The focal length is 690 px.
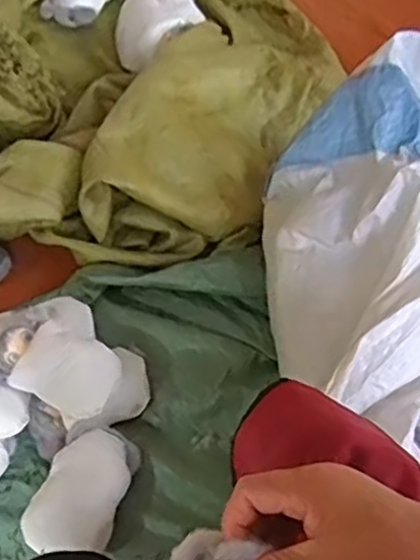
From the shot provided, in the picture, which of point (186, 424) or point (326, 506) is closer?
point (326, 506)

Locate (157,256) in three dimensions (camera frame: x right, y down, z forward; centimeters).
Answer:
(-8.2, -2.8, 111.6)

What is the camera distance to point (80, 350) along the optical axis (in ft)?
3.084

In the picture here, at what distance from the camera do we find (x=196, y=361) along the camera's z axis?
3.253 feet

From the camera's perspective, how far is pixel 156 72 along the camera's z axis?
1146 millimetres

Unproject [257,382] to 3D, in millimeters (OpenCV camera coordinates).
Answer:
(69, 150, 979)

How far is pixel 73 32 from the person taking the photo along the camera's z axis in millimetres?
1418

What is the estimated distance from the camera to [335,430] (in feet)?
1.614

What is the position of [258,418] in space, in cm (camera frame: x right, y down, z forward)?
(4.4, 12.5, 60.5)

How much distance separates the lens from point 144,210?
41.74 inches

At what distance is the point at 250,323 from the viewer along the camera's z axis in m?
1.038

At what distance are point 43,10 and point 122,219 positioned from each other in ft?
1.801

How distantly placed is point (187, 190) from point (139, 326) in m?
0.209

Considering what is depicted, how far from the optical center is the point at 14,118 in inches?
47.93

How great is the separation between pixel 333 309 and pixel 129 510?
0.379 metres

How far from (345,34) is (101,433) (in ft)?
3.238

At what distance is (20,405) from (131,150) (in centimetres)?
39.6

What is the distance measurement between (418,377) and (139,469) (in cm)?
38.3

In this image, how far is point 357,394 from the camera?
81.2cm

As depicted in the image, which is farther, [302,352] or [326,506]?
[302,352]
